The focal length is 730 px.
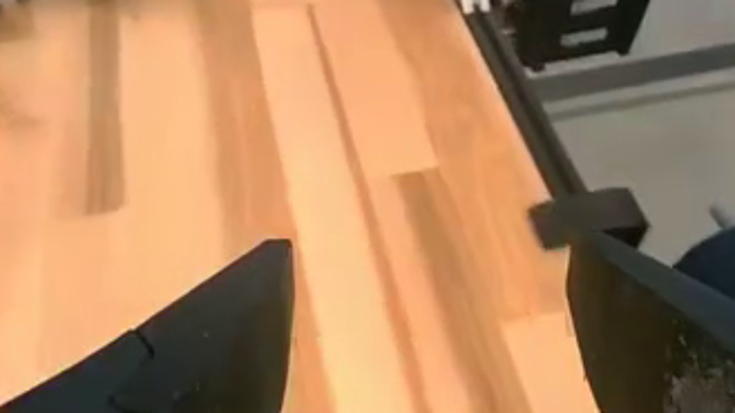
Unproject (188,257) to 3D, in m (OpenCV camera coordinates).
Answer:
(-0.094, 0.026, 0.387)

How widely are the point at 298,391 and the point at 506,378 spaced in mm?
97

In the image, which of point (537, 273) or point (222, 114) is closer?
point (537, 273)

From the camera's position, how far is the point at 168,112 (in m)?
0.44

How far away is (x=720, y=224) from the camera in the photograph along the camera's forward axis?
4.385ft

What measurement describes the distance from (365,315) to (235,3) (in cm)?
25.5

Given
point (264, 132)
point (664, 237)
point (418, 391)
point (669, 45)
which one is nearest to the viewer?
point (418, 391)

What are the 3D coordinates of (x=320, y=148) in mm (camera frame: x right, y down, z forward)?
(-28, -35, 426)

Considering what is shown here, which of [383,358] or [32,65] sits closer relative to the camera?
[383,358]

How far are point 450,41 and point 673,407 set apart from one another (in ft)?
1.37

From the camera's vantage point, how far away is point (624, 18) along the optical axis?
665 mm

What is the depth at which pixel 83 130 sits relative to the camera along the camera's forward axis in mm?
437

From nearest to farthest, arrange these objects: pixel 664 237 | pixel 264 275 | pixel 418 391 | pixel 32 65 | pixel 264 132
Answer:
1. pixel 264 275
2. pixel 418 391
3. pixel 264 132
4. pixel 32 65
5. pixel 664 237

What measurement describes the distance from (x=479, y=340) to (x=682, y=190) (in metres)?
1.16

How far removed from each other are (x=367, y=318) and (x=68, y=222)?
0.572 ft

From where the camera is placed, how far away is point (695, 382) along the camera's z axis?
0.07 metres

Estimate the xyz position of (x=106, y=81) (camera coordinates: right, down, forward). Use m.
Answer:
(-0.168, -0.081, 0.460)

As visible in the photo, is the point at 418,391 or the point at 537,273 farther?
the point at 537,273

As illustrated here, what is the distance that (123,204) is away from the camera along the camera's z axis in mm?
406

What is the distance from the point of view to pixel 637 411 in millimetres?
87

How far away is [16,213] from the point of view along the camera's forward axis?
0.41 m

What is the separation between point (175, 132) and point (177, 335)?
379 millimetres

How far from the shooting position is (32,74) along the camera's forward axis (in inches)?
18.24
